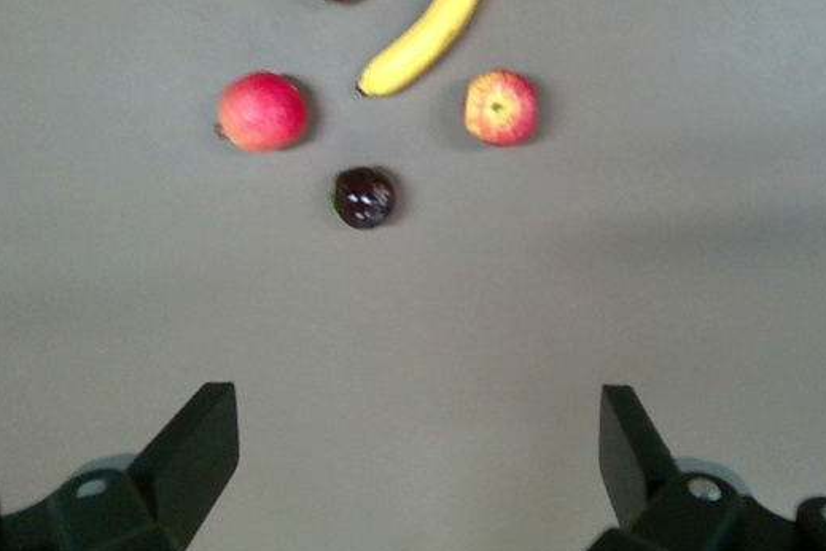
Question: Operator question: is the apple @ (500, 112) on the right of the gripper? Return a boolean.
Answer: true

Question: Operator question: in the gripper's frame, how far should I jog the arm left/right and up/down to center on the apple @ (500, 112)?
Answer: right 0.048 metres, up 0.091 metres

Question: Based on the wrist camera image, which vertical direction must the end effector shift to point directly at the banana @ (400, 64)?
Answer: up

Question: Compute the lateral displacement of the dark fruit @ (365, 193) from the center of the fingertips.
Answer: left 0.076 metres

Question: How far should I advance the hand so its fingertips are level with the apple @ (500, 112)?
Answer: 0.392 metres

